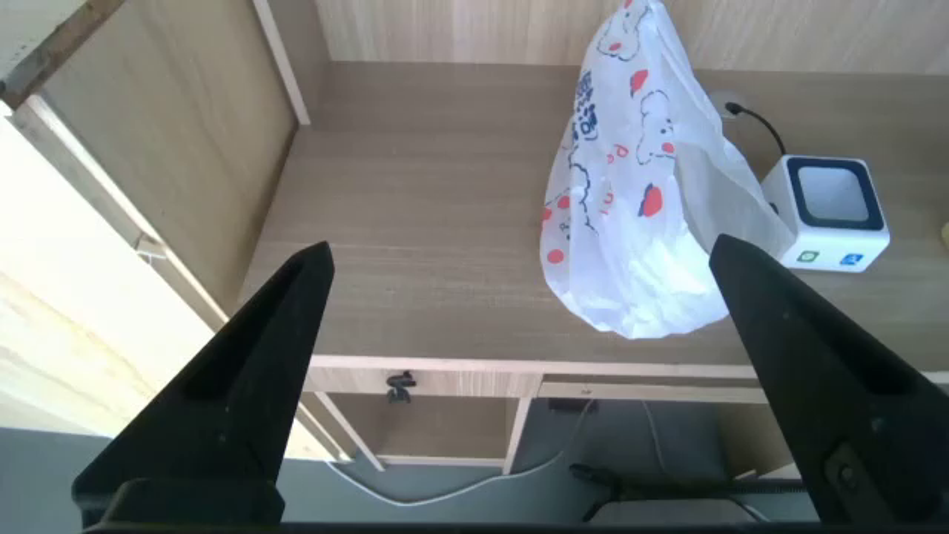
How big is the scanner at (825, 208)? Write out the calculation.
Actual size ≈ 12.7 cm
Edges: (812, 158), (842, 272)
Apparent size = √((842 - 812)² + (272 - 158)²) = 118 px
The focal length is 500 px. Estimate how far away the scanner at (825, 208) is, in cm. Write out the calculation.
Depth = focal length × actual size / apparent size = 500 × 12.7 / 118 = 53.8 cm
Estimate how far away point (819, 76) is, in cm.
72.3
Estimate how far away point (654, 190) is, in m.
0.416
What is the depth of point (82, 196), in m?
0.351
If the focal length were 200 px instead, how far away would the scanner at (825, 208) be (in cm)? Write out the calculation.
Depth = focal length × actual size / apparent size = 200 × 12.7 / 118 = 21.5 cm
